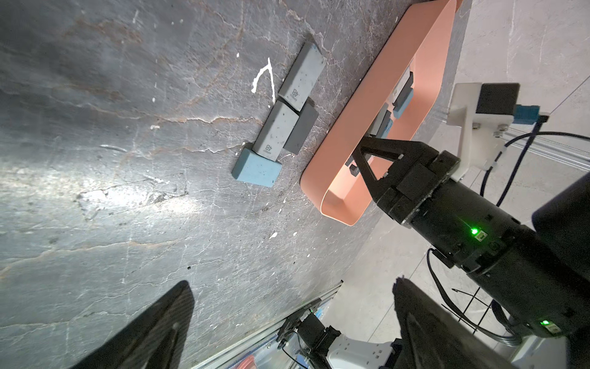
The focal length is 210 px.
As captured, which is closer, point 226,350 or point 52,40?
point 52,40

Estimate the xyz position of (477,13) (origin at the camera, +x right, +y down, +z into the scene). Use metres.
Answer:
(0.367, -0.305, 0.411)

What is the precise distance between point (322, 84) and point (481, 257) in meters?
0.19

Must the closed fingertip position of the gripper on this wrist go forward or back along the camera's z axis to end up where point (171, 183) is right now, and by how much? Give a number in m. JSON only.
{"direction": "forward", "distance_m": 0.044}

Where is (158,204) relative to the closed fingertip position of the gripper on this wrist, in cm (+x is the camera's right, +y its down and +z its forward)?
(-9.2, -3.3, 4.5)

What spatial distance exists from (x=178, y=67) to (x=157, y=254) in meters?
0.13

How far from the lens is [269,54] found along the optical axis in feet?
0.48

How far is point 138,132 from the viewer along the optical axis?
4.44 inches

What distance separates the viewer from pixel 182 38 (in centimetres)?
10.7

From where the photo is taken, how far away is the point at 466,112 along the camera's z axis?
19.0cm

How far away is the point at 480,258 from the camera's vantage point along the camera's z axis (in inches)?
6.35

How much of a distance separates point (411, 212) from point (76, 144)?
8.55 inches

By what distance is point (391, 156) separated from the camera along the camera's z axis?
0.721ft

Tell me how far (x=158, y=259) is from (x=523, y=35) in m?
0.70

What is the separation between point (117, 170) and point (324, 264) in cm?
48.4

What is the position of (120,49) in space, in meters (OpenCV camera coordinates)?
(-0.079, -0.054, 0.093)

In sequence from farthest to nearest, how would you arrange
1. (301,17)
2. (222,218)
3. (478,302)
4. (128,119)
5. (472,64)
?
1. (478,302)
2. (472,64)
3. (222,218)
4. (301,17)
5. (128,119)

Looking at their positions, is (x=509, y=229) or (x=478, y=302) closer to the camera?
(x=509, y=229)

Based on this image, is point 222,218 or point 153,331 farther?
point 222,218

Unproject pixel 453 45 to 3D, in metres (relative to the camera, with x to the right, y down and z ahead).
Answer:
(0.336, -0.258, 0.433)

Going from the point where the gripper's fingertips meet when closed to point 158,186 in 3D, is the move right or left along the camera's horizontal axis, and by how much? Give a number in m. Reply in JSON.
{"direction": "left", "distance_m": 0.088}

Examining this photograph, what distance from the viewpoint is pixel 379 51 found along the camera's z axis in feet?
0.80

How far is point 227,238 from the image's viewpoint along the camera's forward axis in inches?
8.16

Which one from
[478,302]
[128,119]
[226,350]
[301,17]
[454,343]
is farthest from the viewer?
[478,302]

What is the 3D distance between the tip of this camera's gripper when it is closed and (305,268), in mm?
347

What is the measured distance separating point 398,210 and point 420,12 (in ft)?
0.68

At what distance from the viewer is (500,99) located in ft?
0.58
